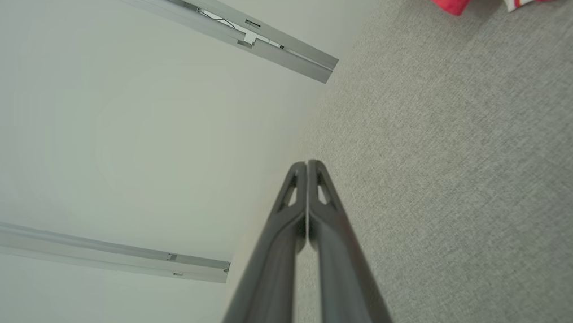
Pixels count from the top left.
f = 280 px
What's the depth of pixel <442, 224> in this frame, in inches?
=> 6.5
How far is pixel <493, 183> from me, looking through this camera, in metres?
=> 0.143
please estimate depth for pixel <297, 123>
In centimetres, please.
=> 82.4
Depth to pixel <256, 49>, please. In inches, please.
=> 26.9
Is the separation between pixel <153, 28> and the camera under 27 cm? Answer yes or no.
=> no
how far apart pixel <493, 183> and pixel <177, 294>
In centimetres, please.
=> 122.5
